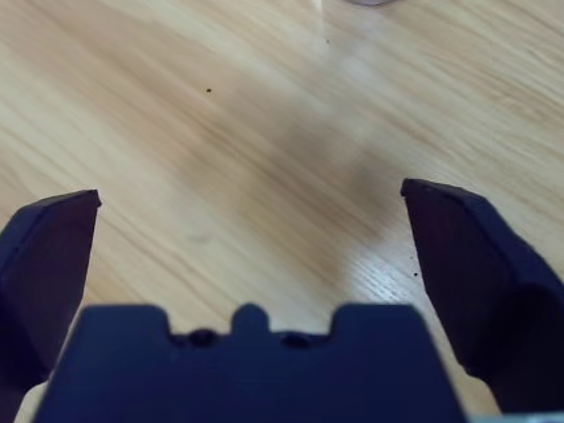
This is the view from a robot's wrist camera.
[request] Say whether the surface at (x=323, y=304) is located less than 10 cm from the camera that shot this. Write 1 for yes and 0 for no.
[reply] 0
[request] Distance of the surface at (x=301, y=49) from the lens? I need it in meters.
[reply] The depth is 0.232 m.
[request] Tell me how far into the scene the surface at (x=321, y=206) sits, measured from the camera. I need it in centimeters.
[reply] Around 22.9 cm.
